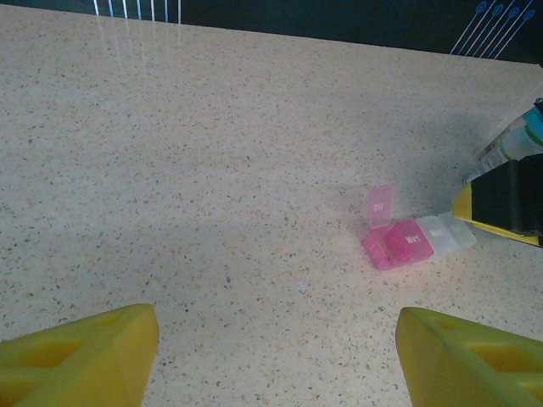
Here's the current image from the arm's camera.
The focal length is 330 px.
Prompt: State the lateral offset of the bottle at pixel 519,140 with respect to the gripper tips. Give it in cm. Tell me briefly.
Response: Looks like 25.4 centimeters to the right.

Prompt: The bottle at pixel 519,140 — how far ahead of the fingertips along the approach axis (cm)? Tell me briefly.
Response: Still 27.3 centimeters.

